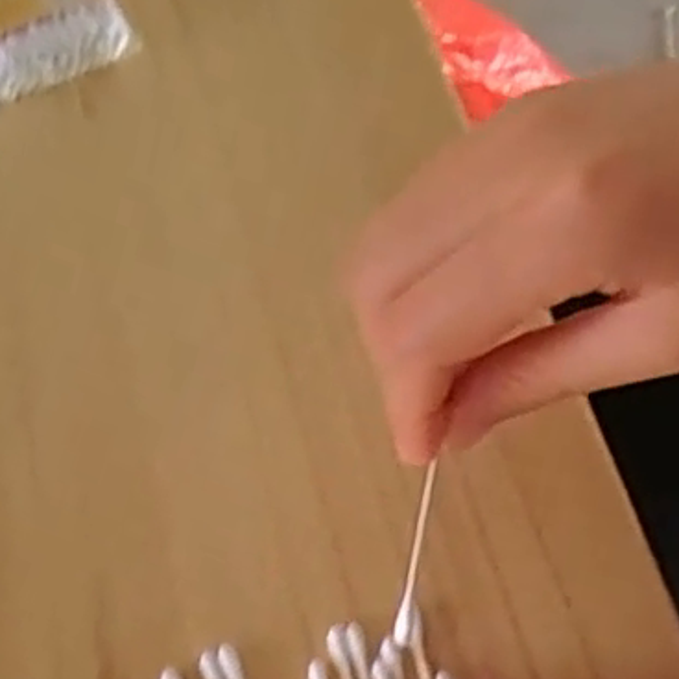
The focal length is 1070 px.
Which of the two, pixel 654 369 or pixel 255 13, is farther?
pixel 255 13

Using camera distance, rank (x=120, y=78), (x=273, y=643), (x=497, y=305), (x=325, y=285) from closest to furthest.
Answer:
1. (x=497, y=305)
2. (x=273, y=643)
3. (x=325, y=285)
4. (x=120, y=78)

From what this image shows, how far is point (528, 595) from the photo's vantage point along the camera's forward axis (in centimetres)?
30.2

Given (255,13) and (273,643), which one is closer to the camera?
(273,643)

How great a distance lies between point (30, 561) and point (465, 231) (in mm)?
160

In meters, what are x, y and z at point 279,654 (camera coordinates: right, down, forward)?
(-0.016, 0.087, 0.291)

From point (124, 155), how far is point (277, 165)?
0.052 meters

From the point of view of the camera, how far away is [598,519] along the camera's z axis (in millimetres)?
310

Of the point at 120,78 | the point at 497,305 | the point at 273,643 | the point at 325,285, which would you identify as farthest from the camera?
the point at 120,78

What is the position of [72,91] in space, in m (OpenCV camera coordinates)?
(-0.095, -0.088, 0.383)

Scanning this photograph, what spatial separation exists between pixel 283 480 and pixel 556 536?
0.264 ft

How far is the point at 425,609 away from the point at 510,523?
1.42 inches

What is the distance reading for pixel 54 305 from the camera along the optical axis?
0.336 meters

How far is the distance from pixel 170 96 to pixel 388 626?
20.2 cm

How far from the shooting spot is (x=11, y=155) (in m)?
0.366

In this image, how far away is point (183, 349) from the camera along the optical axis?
0.332 m

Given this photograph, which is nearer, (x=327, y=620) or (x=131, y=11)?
(x=327, y=620)

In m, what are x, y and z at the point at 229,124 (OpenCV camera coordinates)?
(-0.038, -0.074, 0.376)

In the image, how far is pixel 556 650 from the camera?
0.964 ft

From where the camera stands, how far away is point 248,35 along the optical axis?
1.306ft

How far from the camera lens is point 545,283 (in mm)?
222

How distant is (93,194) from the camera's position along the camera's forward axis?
0.358m

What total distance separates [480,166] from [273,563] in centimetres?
13.2
